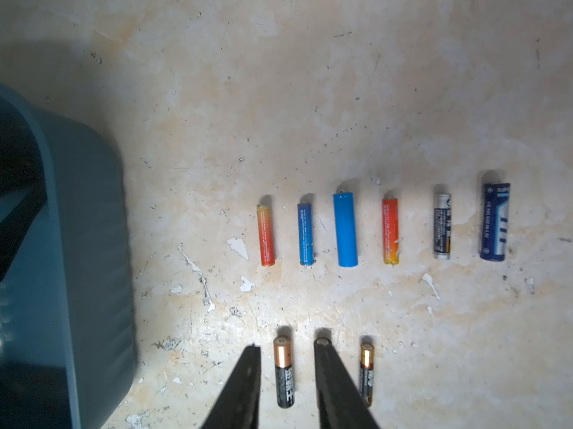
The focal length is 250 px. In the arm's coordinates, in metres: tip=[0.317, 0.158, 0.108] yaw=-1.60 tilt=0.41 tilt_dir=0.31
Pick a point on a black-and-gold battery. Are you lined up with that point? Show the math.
Black-and-gold battery: at (281, 344)
Where the gripper would land: (296, 278)
Gap right in the image ~ -0.010 m
Gap up in the image ~ -0.044 m
Image right, in the arm's axes = (cos(yaw), sin(yaw)) = (cos(-1.60), sin(-1.60)) = (-0.029, -1.000)
Image up, in the arm's axes = (-sin(yaw), cos(yaw)) = (1.000, -0.029)
Move = gap right * image right + gap up * image up = -0.010 * (-0.029, -1.000) + (-0.044) * (1.000, -0.029) = (-0.044, 0.011) m
Goal = tip + move = (0.317, 0.158) + (-0.044, 0.011) = (0.273, 0.169) m
Distance to move = sqrt((-0.044)**2 + 0.011**2) = 0.045 m
Lined up (within 0.02 m)? 0.045 >= 0.02, so no
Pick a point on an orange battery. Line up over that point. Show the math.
Orange battery: at (264, 210)
Where the gripper would land: (296, 278)
Gap right in the image ~ -0.023 m
Gap up in the image ~ 0.049 m
Image right, in the arm's axes = (cos(yaw), sin(yaw)) = (cos(-1.60), sin(-1.60)) = (-0.029, -1.000)
Image up, in the arm's axes = (-sin(yaw), cos(yaw)) = (1.000, -0.029)
Move = gap right * image right + gap up * image up = -0.023 * (-0.029, -1.000) + 0.049 * (1.000, -0.029) = (0.050, 0.022) m
Goal = tip + move = (0.317, 0.158) + (0.050, 0.022) = (0.367, 0.180) m
Distance to move = sqrt(0.050**2 + 0.022**2) = 0.055 m
Lined up before the move (within 0.02 m)? 0.055 >= 0.02, so no
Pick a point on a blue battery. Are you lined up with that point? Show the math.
Blue battery: at (497, 192)
Where the gripper would land: (296, 278)
Gap right in the image ~ 0.127 m
Gap up in the image ~ 0.063 m
Image right, in the arm's axes = (cos(yaw), sin(yaw)) = (cos(-1.60), sin(-1.60)) = (-0.029, -1.000)
Image up, in the arm's axes = (-sin(yaw), cos(yaw)) = (1.000, -0.029)
Move = gap right * image right + gap up * image up = 0.127 * (-0.029, -1.000) + 0.063 * (1.000, -0.029) = (0.059, -0.129) m
Goal = tip + move = (0.317, 0.158) + (0.059, -0.129) = (0.376, 0.029) m
Distance to move = sqrt(0.059**2 + (-0.129)**2) = 0.142 m
Lined up (within 0.02 m)? 0.142 >= 0.02, so no
